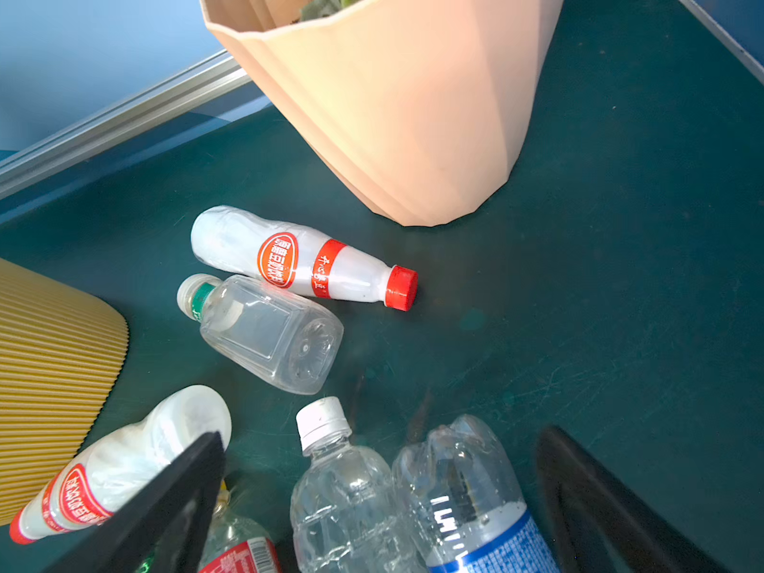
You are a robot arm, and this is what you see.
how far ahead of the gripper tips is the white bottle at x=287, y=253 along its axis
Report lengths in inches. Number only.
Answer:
6.6
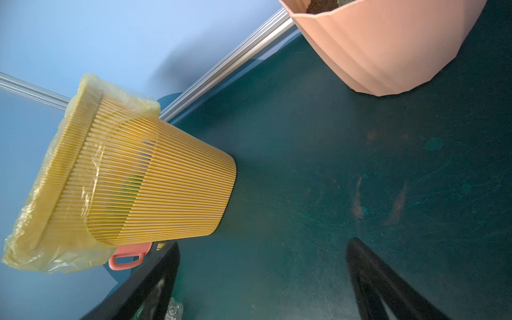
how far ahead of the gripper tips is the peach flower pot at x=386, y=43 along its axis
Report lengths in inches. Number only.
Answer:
5.4
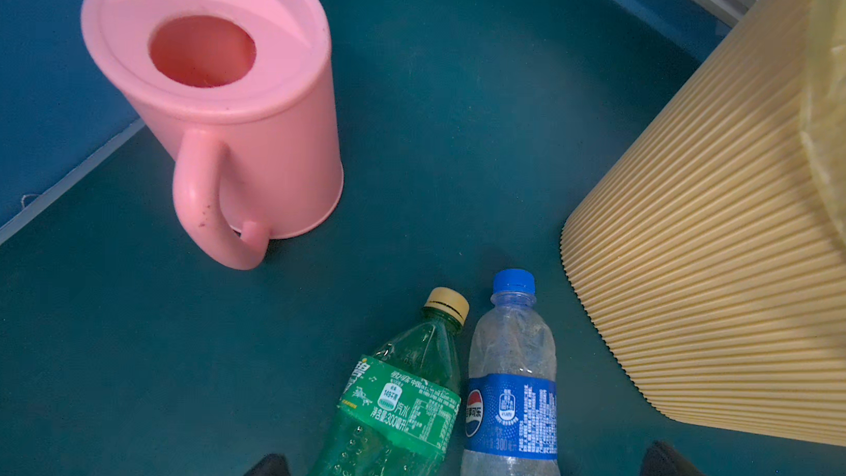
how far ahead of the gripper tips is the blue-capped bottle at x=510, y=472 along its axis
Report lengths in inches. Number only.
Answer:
2.4
